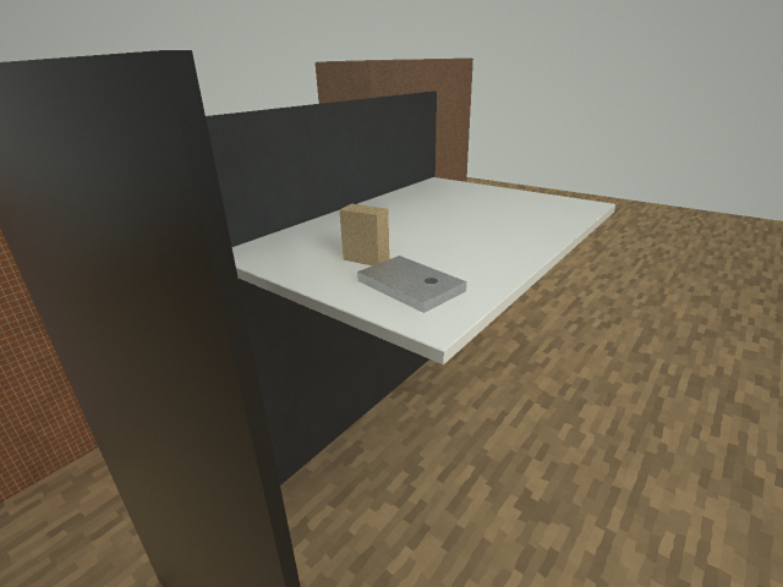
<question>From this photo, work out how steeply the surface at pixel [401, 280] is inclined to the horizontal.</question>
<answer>0°</answer>
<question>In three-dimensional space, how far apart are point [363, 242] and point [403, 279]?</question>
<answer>16.4 centimeters</answer>
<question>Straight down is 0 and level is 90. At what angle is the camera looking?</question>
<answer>63°</answer>
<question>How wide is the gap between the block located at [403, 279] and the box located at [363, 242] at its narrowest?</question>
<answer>2.3 centimeters</answer>
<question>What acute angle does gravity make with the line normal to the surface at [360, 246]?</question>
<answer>90°</answer>
